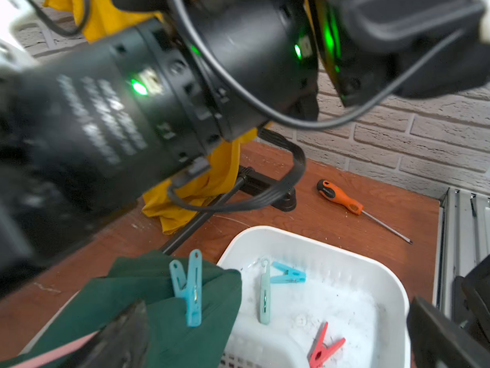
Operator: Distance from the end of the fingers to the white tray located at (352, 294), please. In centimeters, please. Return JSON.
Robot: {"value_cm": 34.5}
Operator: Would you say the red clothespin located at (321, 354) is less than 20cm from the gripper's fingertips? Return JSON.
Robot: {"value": false}
